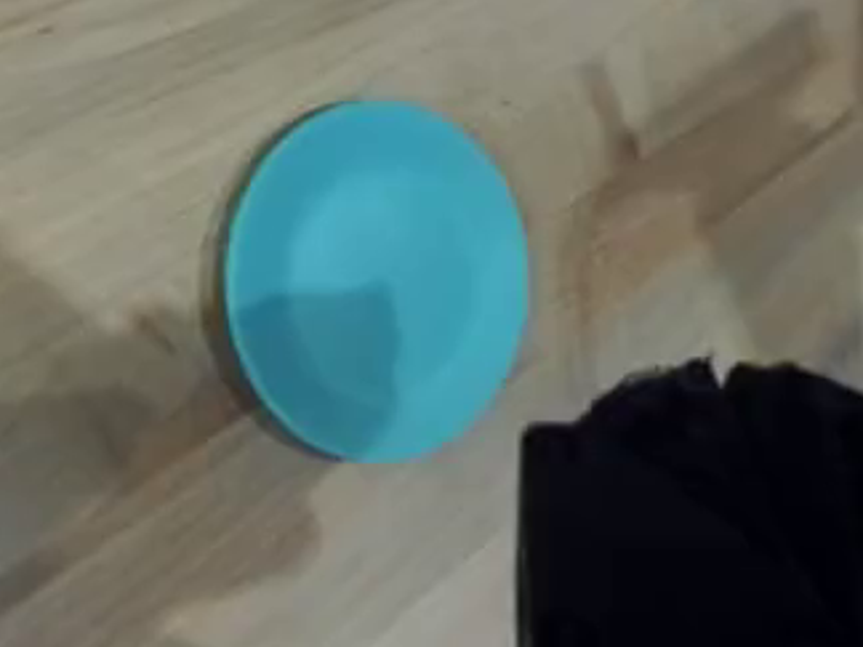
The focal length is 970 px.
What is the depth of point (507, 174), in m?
0.351
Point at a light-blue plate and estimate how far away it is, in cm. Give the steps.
Location: (379, 248)
Edge pixels: (376, 102), (376, 459)
Apparent span = 459 - 102 = 357 px
Real span ≈ 11.4 cm
Depth = focal length * real span / apparent span = 970 * 11.4 / 357 = 31.0 cm
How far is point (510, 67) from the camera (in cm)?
35.1
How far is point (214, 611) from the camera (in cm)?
28.3
